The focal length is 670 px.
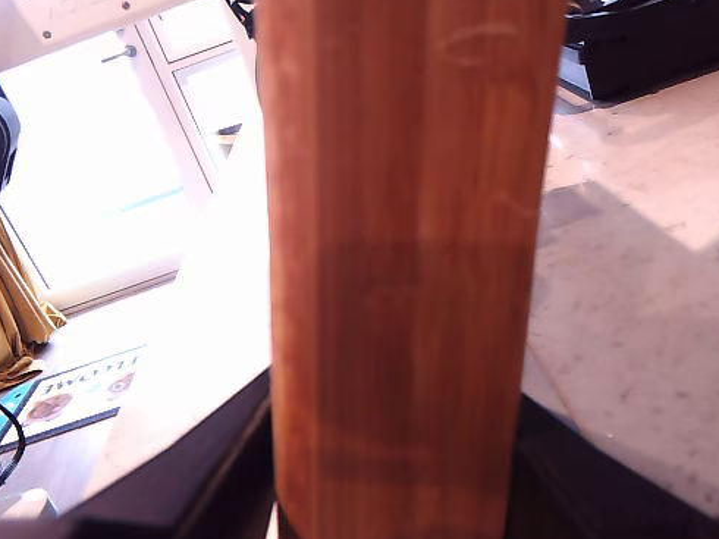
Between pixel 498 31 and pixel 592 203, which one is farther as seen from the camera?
pixel 592 203

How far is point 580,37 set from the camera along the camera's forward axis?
0.58 meters

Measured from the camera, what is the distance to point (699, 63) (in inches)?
23.71

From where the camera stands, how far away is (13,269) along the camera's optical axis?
263.8cm

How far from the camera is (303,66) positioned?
0.08 m

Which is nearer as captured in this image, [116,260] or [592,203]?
[592,203]

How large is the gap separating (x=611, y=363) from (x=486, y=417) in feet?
0.75

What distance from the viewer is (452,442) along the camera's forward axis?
102 mm

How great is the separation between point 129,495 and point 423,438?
4.1 cm

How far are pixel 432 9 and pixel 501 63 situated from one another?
1.1 cm

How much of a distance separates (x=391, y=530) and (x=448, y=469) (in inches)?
0.55

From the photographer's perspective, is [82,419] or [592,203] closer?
[592,203]

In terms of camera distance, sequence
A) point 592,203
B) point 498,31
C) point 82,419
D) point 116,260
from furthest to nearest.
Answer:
1. point 116,260
2. point 82,419
3. point 592,203
4. point 498,31

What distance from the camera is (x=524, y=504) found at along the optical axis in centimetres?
10.0

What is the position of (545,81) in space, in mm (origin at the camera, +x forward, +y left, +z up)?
(81, -23, 23)

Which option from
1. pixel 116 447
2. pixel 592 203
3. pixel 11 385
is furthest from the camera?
pixel 11 385

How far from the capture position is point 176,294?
552 mm

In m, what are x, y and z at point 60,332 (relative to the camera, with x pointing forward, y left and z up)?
(2.751, 1.211, -0.255)

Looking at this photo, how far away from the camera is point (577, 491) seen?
0.09 m

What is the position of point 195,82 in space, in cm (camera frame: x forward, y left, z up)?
(267.4, 65.9, 75.3)

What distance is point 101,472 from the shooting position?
366 mm

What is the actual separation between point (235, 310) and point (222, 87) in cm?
238.6

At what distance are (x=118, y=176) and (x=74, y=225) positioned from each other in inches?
11.71
